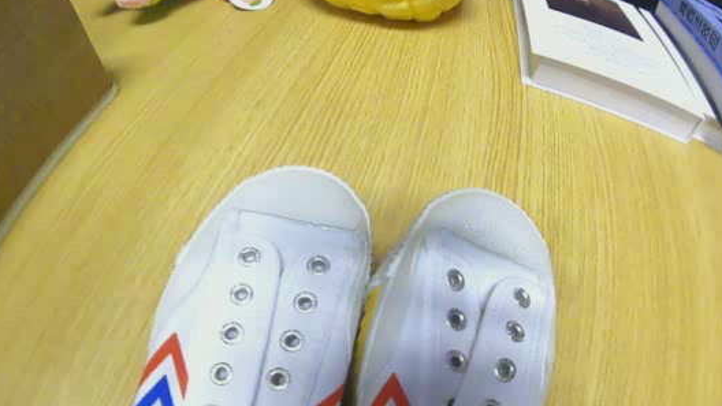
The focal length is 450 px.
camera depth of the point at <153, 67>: 36 cm
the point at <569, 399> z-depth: 19 cm
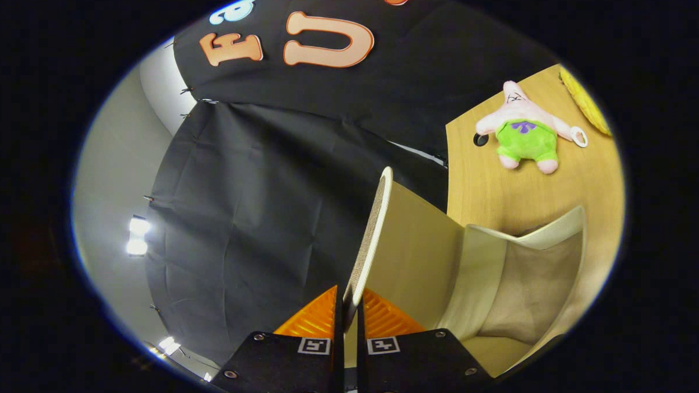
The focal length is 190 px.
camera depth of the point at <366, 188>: 80 cm
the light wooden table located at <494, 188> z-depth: 37 cm
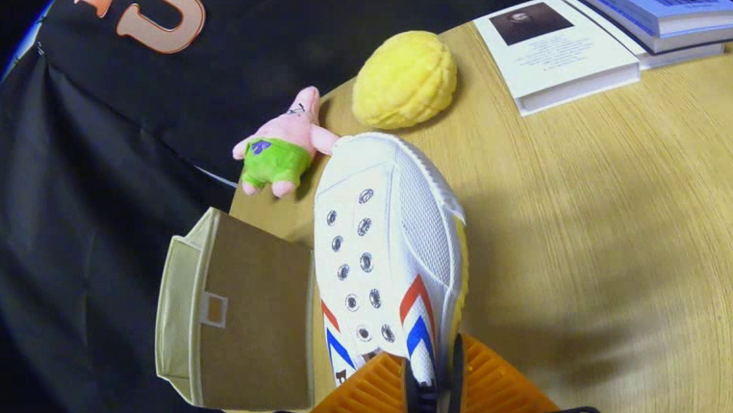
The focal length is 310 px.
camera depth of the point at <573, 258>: 23 cm
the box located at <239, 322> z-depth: 35 cm
